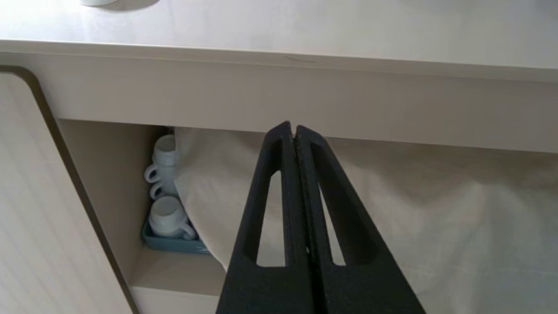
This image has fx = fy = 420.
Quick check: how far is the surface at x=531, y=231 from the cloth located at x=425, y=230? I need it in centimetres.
16.4
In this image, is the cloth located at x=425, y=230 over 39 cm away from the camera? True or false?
true
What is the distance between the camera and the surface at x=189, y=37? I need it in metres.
0.421
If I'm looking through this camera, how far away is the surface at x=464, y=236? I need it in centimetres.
68.2
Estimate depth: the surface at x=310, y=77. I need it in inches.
16.4
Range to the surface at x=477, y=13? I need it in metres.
0.470
